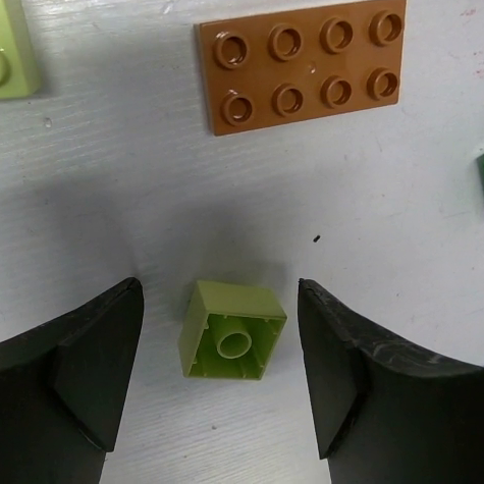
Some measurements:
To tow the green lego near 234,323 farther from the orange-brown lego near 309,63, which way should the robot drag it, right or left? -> Left.
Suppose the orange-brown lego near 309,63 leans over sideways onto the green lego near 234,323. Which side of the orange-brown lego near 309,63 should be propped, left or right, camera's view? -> Left.
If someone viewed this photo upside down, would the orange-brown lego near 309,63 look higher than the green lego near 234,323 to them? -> No.
